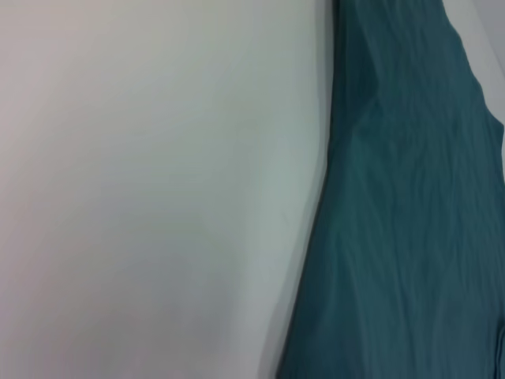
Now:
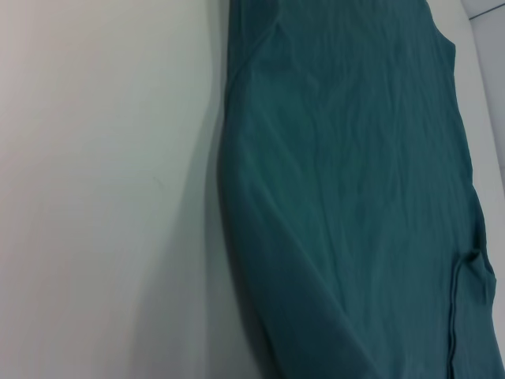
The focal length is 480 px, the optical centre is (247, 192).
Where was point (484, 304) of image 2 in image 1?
out of view
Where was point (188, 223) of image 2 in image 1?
[303, 252]
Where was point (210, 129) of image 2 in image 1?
[319, 179]
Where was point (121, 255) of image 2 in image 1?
[263, 269]
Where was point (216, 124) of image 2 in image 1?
[323, 175]
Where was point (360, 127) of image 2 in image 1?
[425, 191]
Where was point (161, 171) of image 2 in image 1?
[288, 208]
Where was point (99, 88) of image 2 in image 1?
[254, 139]
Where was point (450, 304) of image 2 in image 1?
[495, 367]
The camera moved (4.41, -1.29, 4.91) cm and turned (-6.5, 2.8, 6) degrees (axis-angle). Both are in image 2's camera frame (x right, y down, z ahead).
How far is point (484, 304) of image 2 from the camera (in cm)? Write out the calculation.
In image 1: out of view, so can't triangulate
Estimated depth ≈ 52.7 cm
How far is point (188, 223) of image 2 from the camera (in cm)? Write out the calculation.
In image 1: (303, 252)
Lens distortion: small
Corrected for the turn = (303, 252) rotated by (6.5, -2.8, -6) degrees = (282, 192)
Parallax in x = 282 − 188 = 94 px
Pixels from centre = 282 − 247 = 35 px
Depth = (focal length × move right − pixels from centre × move ahead) / parallax = (480 × 4.41 − 35 × 4.91) / 94 = (2116.8 − 171.85) / 94 = 1944.95 / 94 = 20.7 cm
